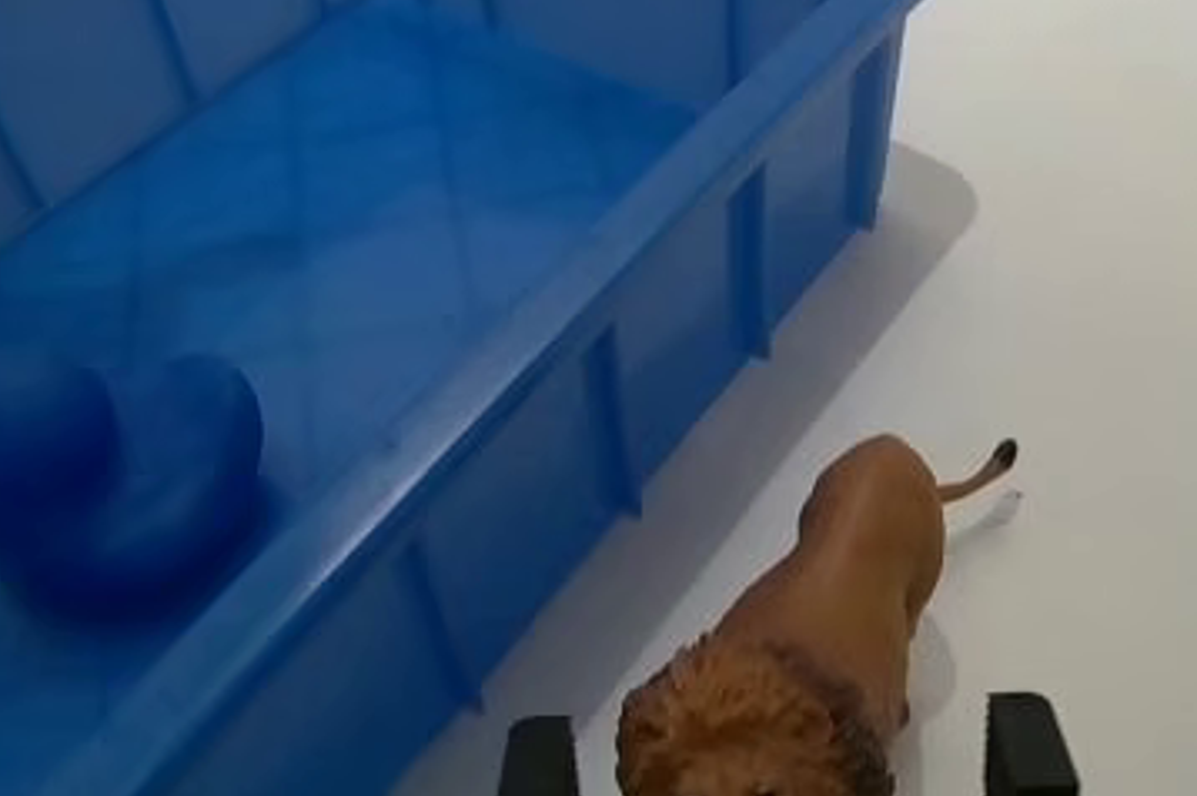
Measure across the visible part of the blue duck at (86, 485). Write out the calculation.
Actual size ≈ 4.1 cm
Edge pixels: (83, 610), (89, 369)
Apparent size = √((89 - 83)² + (610 - 369)²) = 241 px
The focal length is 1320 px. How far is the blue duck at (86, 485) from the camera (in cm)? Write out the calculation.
Distance from the camera = focal length · actual size / apparent size = 1320 · 4.1 / 241 = 22.5 cm
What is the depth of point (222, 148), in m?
0.317
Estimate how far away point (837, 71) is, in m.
0.235
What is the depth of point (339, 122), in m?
0.323
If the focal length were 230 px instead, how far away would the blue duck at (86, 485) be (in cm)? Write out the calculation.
Distance from the camera = focal length · actual size / apparent size = 230 · 4.1 / 241 = 3.9 cm
